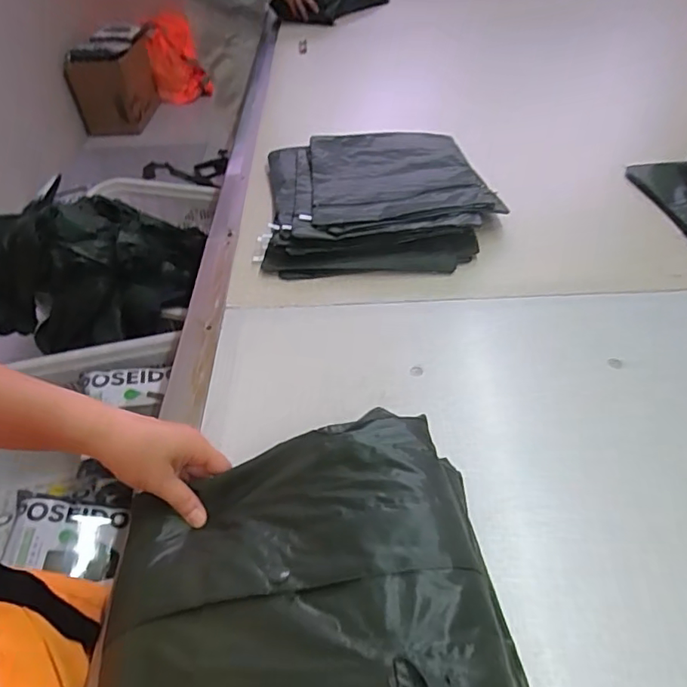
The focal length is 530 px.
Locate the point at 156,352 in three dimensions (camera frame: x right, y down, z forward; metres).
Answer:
(-0.442, 0.022, 1.230)

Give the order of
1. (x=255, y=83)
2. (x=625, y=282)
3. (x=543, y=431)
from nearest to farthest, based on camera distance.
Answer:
(x=543, y=431), (x=625, y=282), (x=255, y=83)

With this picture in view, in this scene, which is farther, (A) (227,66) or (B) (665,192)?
(A) (227,66)

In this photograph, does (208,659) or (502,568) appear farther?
(502,568)

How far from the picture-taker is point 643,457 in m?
0.53

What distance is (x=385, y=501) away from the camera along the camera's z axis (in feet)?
1.26

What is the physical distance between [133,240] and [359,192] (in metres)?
0.69

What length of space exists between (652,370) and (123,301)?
114.2cm

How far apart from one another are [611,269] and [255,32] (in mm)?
1297

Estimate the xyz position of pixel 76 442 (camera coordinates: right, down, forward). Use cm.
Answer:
(-20.3, 7.5, 39.5)

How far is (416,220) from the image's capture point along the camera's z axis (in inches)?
29.54

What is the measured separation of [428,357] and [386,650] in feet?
1.16

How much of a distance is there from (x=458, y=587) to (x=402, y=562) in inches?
1.46

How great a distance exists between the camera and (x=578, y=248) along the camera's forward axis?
760 mm

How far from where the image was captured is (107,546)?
1.10 metres

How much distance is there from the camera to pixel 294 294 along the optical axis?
0.70 m

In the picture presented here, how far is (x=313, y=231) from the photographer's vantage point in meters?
0.75

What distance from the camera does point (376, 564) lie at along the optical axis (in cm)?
34.8

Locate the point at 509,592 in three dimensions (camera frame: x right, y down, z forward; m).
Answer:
(0.134, 0.202, 0.441)

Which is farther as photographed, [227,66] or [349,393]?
[227,66]

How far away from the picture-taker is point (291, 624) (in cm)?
32.9

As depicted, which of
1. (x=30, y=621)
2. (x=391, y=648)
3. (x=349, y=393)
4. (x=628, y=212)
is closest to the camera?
(x=391, y=648)

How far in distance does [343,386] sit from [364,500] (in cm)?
24.1
